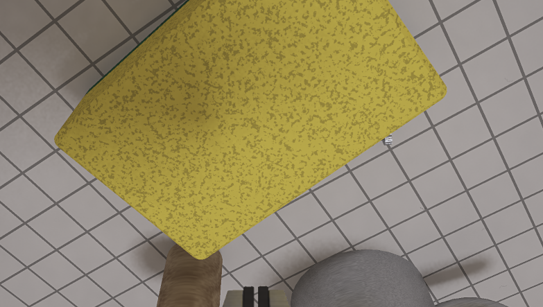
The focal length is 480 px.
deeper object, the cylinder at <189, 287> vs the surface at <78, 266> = the surface at <78, 266>
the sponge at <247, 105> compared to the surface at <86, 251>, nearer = the sponge at <247, 105>
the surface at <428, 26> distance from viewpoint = 18.2 centimetres
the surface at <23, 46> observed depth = 17.9 centimetres
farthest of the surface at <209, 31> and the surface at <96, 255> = the surface at <96, 255>
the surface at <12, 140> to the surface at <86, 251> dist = 6.4 centimetres
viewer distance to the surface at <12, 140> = 19.9 centimetres
